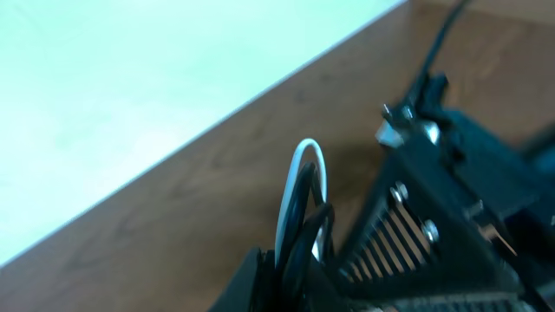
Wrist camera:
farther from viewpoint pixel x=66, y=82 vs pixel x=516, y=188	pixel x=66, y=82
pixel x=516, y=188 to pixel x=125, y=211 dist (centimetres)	57.4
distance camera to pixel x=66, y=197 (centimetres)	51.0
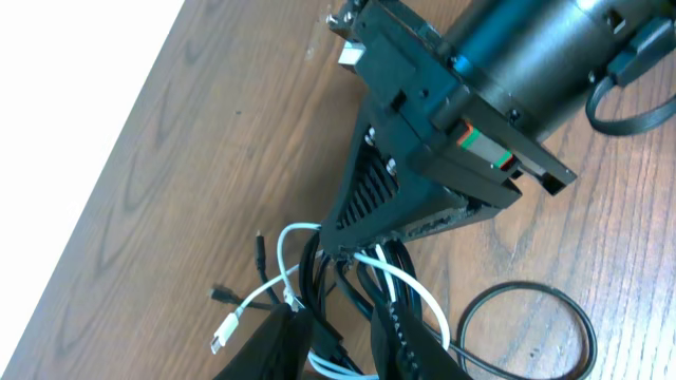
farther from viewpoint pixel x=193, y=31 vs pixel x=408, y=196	pixel x=193, y=31
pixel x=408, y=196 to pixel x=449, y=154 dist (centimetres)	2.5
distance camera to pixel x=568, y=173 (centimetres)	14.1
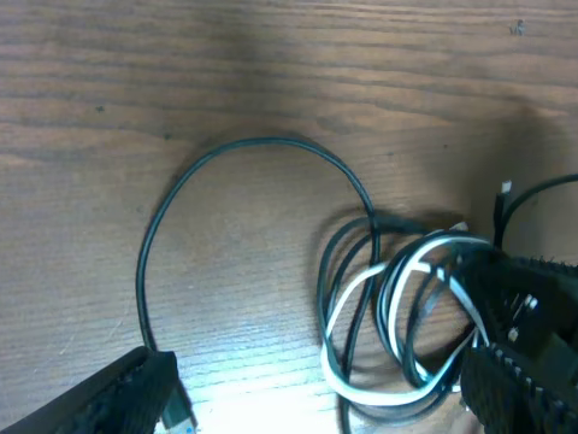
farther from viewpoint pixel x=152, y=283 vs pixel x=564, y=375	pixel x=152, y=283
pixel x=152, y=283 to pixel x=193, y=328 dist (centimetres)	3.6
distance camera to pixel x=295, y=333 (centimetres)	24.7
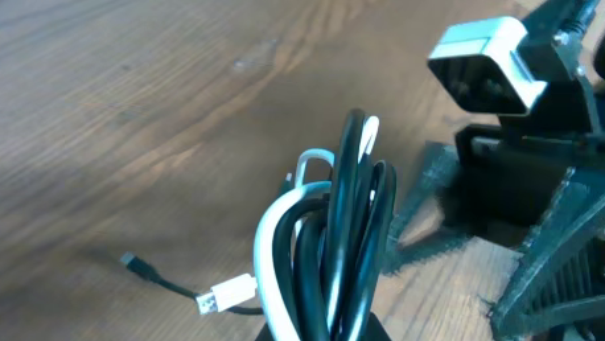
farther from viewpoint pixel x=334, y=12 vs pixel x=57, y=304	pixel x=334, y=12
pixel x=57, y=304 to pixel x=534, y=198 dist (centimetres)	33.1
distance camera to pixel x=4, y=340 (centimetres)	30.5
